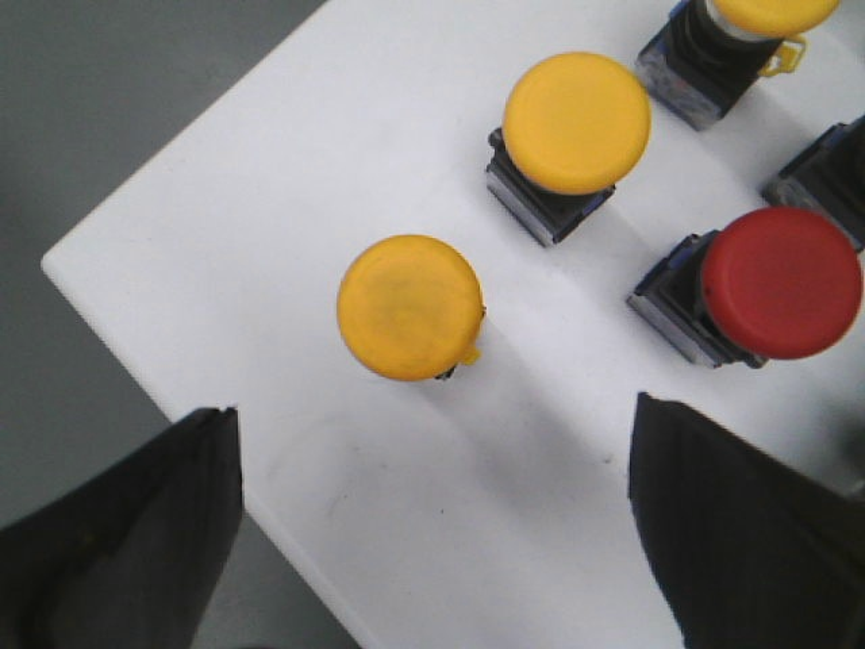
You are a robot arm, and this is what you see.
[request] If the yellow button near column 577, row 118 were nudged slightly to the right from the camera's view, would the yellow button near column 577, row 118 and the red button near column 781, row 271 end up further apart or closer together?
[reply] closer together
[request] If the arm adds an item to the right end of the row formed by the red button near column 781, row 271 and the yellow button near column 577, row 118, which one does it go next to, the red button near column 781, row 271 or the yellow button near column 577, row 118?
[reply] the red button
